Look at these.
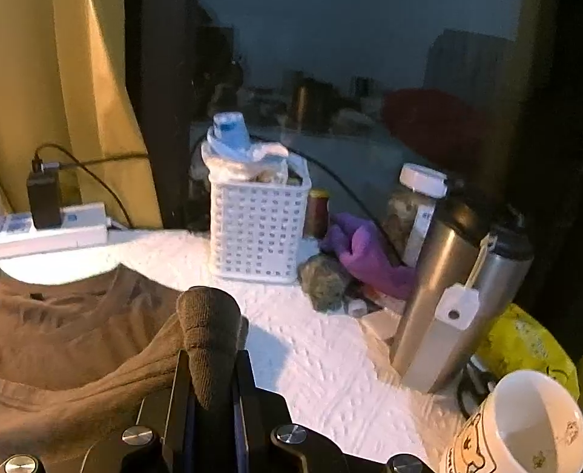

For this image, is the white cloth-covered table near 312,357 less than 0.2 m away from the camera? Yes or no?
No

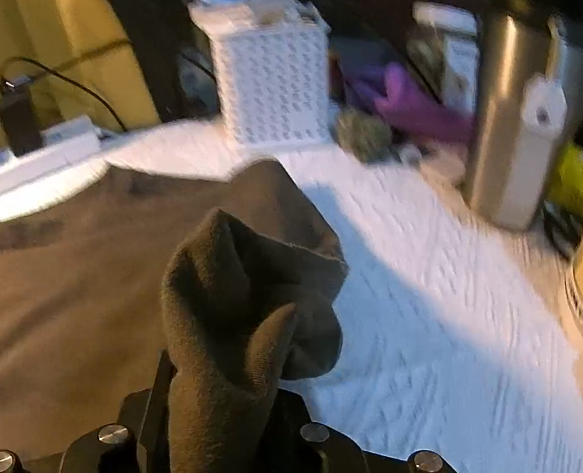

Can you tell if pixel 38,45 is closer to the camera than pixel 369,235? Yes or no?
No

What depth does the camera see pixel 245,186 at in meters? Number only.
0.255

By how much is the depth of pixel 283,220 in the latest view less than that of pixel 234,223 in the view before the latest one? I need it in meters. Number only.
0.142

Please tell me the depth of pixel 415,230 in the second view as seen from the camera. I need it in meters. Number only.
0.254

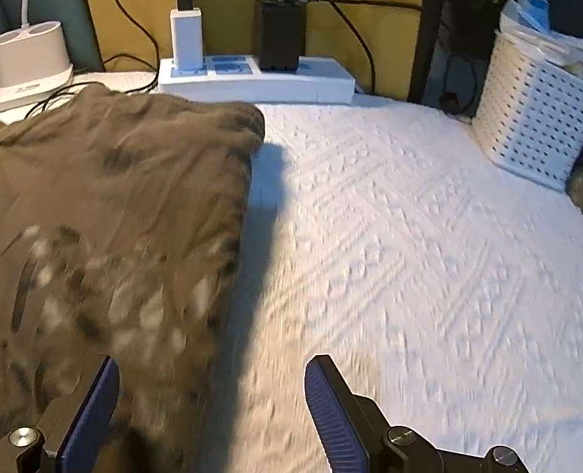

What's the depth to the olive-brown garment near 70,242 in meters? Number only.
0.171

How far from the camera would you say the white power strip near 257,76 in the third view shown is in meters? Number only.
0.318

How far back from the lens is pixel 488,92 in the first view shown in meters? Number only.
0.617

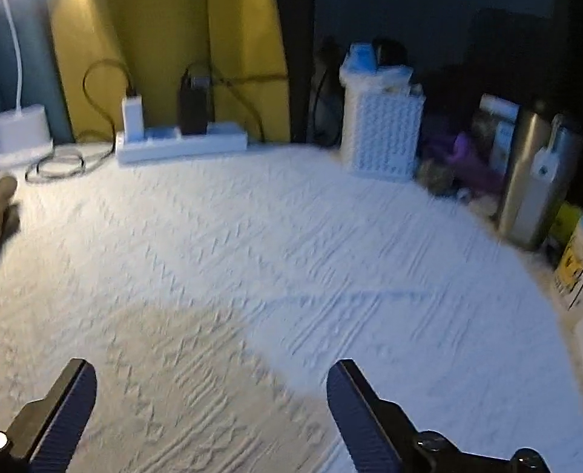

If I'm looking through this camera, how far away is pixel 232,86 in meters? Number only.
0.497

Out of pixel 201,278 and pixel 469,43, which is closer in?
pixel 201,278

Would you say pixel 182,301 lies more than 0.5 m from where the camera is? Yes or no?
No

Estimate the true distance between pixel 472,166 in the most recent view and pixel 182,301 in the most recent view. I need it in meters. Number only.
0.391

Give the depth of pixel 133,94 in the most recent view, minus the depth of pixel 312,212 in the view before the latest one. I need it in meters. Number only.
0.237

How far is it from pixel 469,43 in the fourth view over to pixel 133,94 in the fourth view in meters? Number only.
0.552

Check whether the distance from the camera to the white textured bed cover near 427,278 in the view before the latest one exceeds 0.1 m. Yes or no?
Yes

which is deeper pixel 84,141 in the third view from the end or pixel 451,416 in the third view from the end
pixel 84,141 in the third view from the end

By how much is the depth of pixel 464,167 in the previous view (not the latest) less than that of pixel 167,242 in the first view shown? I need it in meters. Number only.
0.144

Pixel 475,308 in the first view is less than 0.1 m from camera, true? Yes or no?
No

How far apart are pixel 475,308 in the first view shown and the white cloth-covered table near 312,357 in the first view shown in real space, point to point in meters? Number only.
0.152

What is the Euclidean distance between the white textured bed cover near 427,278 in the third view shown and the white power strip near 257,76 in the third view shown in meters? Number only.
0.229

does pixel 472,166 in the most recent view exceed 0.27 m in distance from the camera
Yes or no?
Yes

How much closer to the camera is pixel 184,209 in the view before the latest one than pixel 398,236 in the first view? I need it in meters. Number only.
0.227

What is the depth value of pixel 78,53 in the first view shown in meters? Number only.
0.323

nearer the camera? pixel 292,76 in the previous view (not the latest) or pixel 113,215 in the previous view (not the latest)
pixel 113,215 in the previous view (not the latest)

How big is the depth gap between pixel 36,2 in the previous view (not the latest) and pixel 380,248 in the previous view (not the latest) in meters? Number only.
0.072

